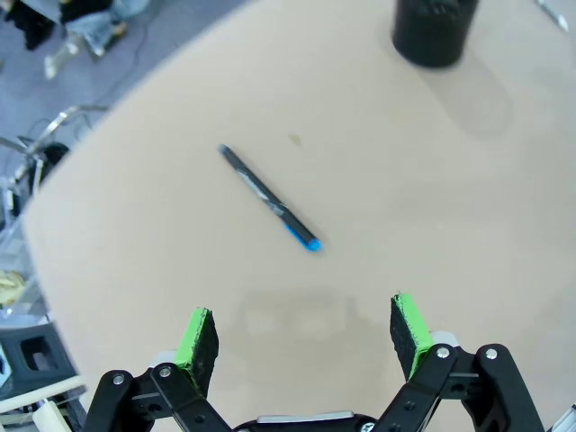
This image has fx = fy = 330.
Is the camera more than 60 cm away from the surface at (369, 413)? no
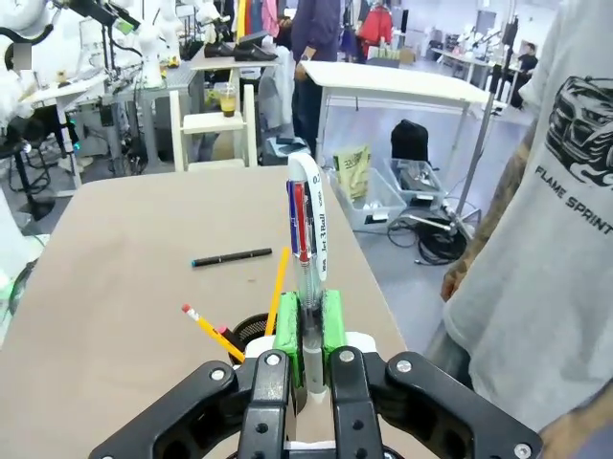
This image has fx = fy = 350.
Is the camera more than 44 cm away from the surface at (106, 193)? yes
